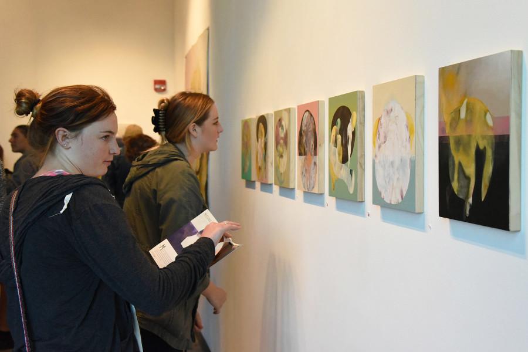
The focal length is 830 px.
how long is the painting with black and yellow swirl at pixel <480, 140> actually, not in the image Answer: 0.4 metres
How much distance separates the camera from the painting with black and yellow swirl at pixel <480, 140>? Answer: 1.9 metres
